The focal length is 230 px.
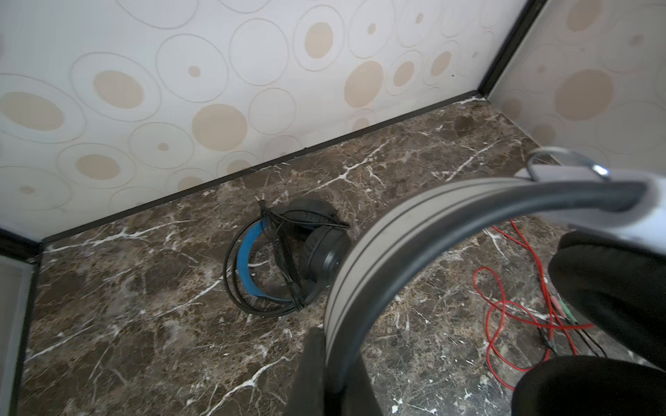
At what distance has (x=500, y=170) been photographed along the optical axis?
0.55 meters

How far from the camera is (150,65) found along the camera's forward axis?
351mm

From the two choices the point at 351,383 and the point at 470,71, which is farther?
the point at 470,71

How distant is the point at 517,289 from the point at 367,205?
1.008ft

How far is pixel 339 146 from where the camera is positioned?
58.6cm

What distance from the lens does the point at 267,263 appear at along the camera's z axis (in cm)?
44.1

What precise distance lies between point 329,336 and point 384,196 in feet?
1.51

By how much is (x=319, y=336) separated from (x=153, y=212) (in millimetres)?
549

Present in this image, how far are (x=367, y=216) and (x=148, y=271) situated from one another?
0.43m

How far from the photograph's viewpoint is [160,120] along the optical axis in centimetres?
41.5

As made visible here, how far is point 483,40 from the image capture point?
593 mm

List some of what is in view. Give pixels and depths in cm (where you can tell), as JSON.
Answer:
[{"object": "black headphones", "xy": [288, 259]}, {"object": "patterned back wall", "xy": [216, 107], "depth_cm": 44.1}]

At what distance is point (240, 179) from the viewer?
0.53 metres

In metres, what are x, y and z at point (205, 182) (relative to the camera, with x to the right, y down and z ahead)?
(-0.293, -0.056, 0.550)

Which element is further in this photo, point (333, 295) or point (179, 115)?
point (179, 115)

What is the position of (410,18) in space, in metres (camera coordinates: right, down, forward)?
(0.161, -0.357, 0.468)

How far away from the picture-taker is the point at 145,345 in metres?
0.37

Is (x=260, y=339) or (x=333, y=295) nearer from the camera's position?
(x=333, y=295)
